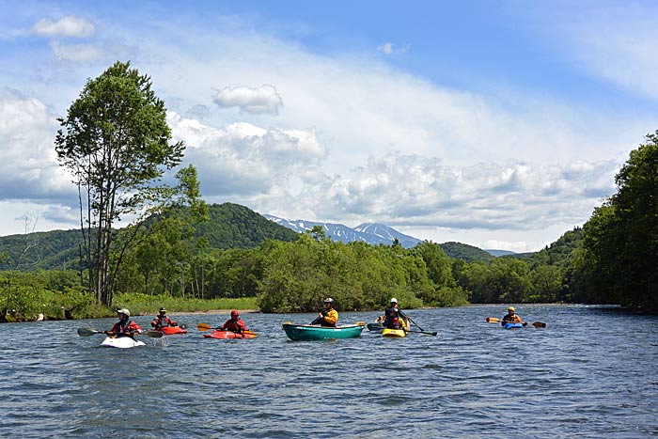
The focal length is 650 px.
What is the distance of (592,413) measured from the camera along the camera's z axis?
1248 centimetres

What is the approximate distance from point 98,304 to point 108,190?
328 inches

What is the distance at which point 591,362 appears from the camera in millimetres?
20172

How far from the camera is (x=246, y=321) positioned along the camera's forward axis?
48.9 m

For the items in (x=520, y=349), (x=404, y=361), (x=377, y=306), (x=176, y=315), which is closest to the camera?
(x=404, y=361)

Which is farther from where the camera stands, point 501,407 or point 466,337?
point 466,337

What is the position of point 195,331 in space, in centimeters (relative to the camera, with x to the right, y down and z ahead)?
(-726, 611, 3559)

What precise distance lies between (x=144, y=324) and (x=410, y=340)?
2051 centimetres

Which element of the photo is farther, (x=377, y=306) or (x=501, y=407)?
(x=377, y=306)

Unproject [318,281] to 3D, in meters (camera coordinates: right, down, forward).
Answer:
(-1.12, 6.43, 67.56)

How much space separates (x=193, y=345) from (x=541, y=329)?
65.4ft

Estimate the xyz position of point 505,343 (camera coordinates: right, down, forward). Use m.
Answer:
(7.48, 5.26, 27.66)

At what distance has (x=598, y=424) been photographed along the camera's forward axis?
11523 mm

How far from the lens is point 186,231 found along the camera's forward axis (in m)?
53.3

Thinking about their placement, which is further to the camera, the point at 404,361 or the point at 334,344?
the point at 334,344

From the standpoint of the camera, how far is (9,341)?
2820cm

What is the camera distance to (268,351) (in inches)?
977

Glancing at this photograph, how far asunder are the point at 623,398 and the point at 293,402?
705 centimetres

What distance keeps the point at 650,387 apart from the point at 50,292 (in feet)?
142

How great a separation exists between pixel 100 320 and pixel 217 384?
31.3m

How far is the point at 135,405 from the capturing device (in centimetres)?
1345

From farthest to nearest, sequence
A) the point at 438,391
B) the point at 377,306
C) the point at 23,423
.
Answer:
the point at 377,306
the point at 438,391
the point at 23,423

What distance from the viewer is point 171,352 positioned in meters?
24.2
